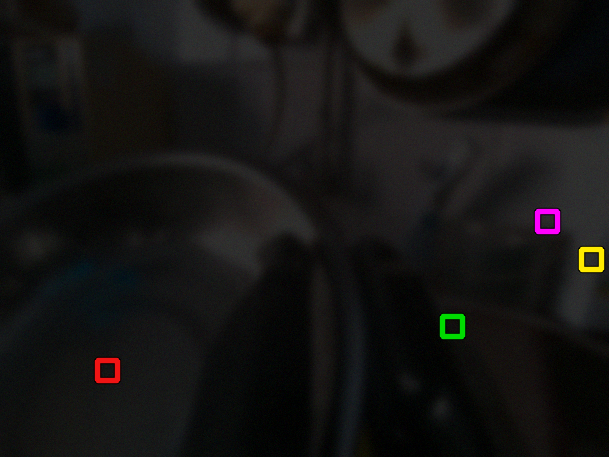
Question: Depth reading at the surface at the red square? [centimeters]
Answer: 14.0 cm.

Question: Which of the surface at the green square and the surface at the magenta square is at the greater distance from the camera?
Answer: The surface at the magenta square.

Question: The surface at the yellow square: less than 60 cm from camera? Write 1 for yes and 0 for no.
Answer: 1

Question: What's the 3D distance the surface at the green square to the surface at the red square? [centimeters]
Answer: 12.2 cm.

